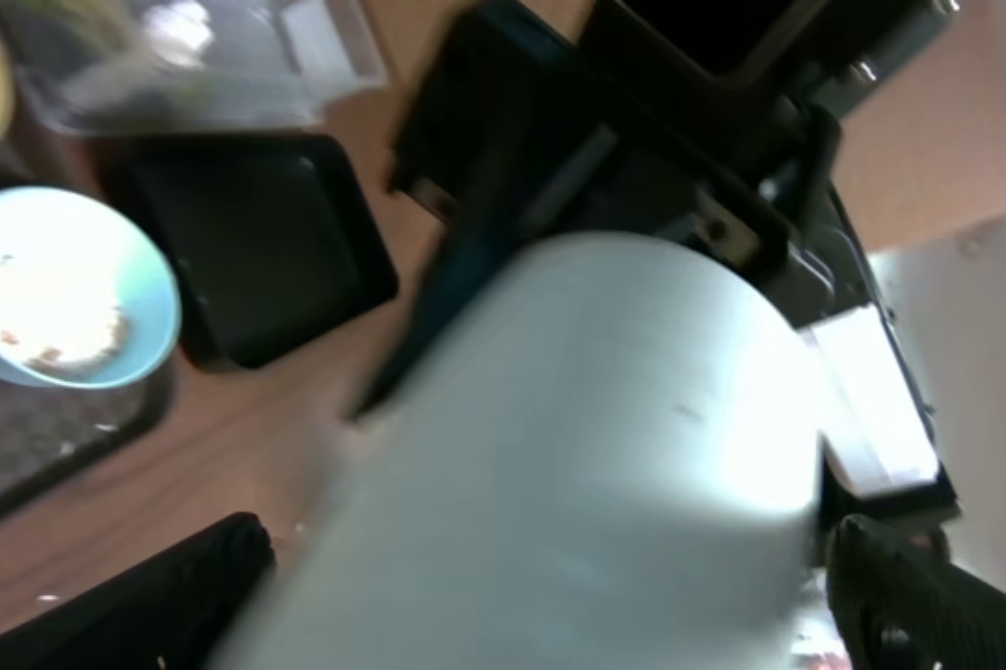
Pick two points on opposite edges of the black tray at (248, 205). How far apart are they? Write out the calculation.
Physical size ≈ 19.6 cm
Opposite edges: (208, 137), (309, 341)
Size in pixels = √((309 − 208)² + (341 − 137)²) = 228 px
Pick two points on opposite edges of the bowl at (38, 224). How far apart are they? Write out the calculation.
Physical size ≈ 11.5 cm
Opposite edges: (57, 385), (65, 192)
Size in pixels = √((65 − 57)² + (385 − 192)²) = 193 px
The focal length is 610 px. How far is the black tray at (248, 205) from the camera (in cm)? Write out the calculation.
Depth = focal length × physical size / size in pixels = 610 × 19.6 / 228 = 52.4 cm
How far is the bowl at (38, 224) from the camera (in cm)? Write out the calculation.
Depth = focal length × physical size / size in pixels = 610 × 11.5 / 193 = 36.3 cm
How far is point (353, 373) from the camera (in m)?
0.633
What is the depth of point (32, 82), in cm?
39.5
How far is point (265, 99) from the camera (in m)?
0.558
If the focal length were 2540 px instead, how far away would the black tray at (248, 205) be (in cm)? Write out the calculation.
Depth = focal length × physical size / size in pixels = 2540 × 19.6 / 228 = 218.4 cm
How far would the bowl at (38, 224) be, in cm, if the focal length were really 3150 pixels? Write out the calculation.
Depth = focal length × physical size / size in pixels = 3150 × 11.5 / 193 = 187.7 cm
